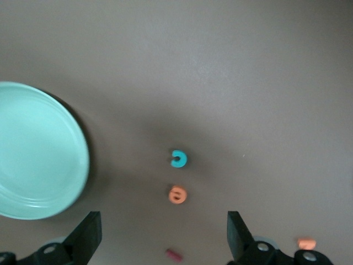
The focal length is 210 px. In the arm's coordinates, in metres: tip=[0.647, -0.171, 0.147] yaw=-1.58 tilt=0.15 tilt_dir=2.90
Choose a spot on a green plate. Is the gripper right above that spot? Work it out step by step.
Green plate: pixel (39, 152)
Spot straight below the gripper: (174, 153)
Offset right in the image ≈ -0.203 m
Offset up in the image ≈ 0.004 m
Image right, in the arm's axes = (cos(yaw), sin(yaw)) = (cos(-1.58), sin(-1.58)) = (-0.009, -1.000)
Image up, in the arm's axes = (-sin(yaw), cos(yaw)) = (1.000, -0.009)
Move = offset right * image right + offset up * image up = -0.203 * (-0.009, -1.000) + 0.004 * (1.000, -0.009) = (0.006, 0.203) m
New position = tip + move = (0.647, -0.171) + (0.006, 0.203) = (0.653, 0.032) m
Length of the move = sqrt(0.006^2 + 0.203^2) = 0.203 m
Lined up (within 0.02 m)? 0.203 >= 0.02, so no
